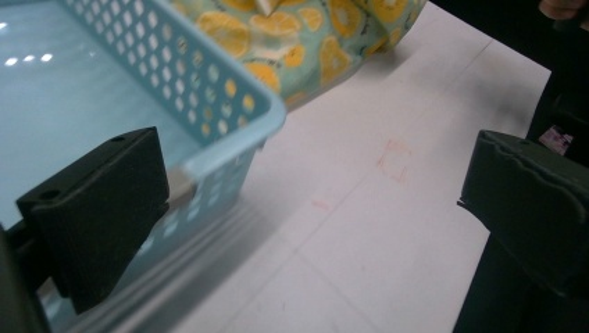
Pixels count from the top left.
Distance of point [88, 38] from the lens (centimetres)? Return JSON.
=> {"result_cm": 25.7}
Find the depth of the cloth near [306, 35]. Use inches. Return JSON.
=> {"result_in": 11.2}
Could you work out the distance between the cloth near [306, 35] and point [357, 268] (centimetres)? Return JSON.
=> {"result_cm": 21.1}
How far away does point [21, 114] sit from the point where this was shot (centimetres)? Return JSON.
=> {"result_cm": 20.0}
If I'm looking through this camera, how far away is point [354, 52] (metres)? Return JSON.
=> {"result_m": 0.338}
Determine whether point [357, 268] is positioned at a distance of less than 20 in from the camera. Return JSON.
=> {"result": true}
